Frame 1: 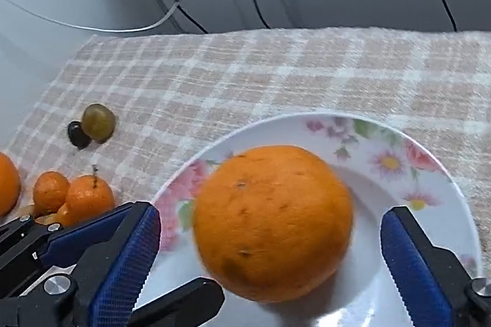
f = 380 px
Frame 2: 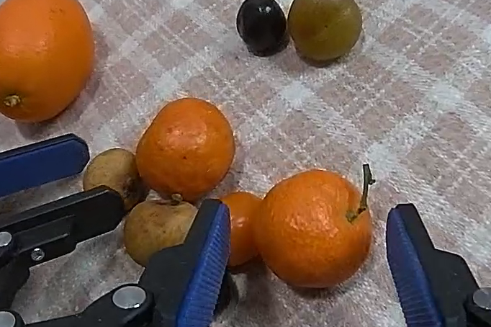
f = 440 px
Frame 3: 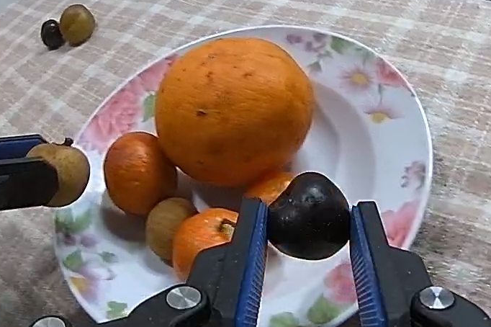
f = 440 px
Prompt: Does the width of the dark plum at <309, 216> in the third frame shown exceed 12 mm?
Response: Yes

